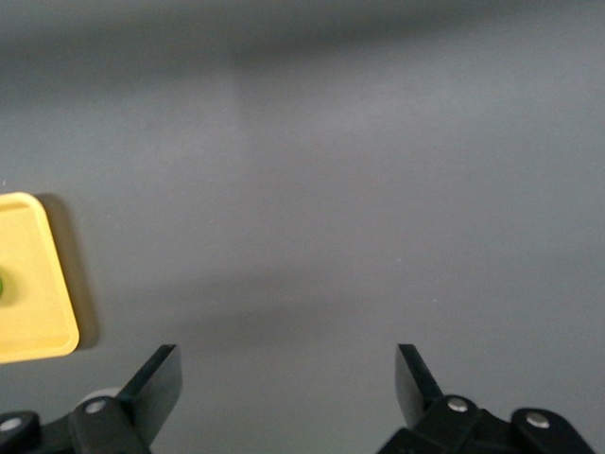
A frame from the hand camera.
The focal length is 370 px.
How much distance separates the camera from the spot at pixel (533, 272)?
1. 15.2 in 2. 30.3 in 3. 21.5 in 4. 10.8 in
3
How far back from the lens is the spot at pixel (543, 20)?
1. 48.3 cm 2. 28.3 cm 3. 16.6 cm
1
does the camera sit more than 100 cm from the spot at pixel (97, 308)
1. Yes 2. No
2
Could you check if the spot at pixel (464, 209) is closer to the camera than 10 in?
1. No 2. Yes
1
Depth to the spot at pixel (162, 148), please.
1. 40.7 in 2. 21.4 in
2
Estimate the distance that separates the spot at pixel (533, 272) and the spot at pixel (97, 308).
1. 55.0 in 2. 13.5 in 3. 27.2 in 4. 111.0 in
3
